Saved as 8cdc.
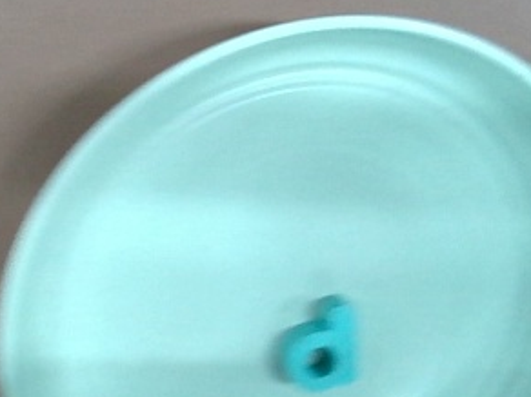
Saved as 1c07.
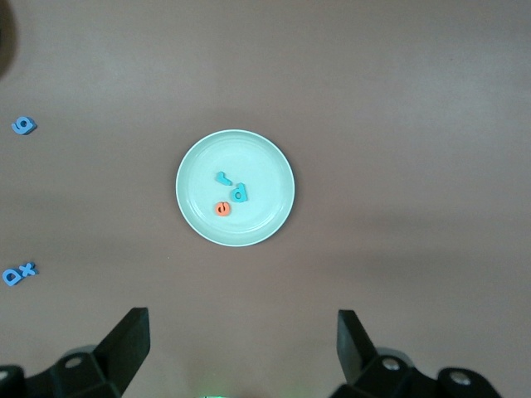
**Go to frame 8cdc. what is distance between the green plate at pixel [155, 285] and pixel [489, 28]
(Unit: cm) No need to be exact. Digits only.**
13

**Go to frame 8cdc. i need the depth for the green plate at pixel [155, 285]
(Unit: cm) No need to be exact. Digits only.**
22

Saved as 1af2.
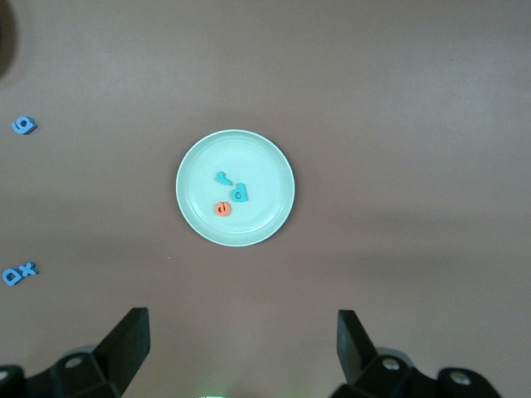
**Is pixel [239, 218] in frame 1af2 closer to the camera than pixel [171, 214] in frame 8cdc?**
No.

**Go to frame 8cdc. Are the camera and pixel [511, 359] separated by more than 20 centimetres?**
Yes.

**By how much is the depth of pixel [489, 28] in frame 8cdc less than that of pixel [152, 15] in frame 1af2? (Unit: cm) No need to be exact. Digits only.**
28

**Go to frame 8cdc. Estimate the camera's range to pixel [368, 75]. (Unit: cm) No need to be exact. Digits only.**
21

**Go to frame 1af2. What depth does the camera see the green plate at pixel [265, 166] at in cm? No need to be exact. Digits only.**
55

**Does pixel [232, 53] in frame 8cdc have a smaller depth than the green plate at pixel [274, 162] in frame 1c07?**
Yes.

